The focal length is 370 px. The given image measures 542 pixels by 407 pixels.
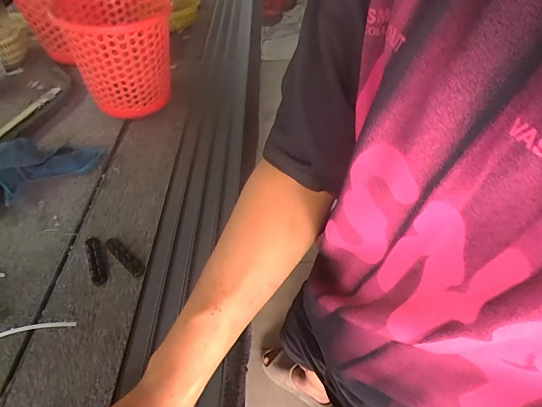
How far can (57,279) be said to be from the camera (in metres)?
0.476

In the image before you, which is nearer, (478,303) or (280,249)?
(478,303)

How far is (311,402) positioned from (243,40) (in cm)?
120.8

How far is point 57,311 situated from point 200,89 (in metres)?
0.611

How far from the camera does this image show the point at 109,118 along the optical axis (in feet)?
2.354

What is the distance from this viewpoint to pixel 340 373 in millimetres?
360

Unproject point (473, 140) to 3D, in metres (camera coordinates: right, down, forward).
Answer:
(0.104, -0.033, 0.195)

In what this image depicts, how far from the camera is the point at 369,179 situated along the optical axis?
25.4 cm

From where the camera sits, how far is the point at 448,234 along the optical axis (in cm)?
23.5

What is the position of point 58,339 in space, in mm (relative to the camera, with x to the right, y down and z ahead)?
(-246, 158, 415)

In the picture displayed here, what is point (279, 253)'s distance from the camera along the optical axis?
0.357m

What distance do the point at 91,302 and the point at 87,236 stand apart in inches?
4.15

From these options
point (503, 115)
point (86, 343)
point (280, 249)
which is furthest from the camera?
point (86, 343)

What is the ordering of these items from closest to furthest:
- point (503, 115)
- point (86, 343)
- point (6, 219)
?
point (503, 115) < point (86, 343) < point (6, 219)

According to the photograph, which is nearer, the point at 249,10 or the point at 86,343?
the point at 86,343

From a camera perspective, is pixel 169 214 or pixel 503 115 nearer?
pixel 503 115

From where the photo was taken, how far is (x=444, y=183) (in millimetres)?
211

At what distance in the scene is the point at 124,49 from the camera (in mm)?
589

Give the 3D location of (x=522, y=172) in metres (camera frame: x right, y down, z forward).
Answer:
(0.118, -0.014, 0.179)

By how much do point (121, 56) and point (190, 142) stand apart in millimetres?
175

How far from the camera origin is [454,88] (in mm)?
189

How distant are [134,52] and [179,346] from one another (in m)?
0.496

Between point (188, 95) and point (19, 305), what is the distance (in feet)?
1.850
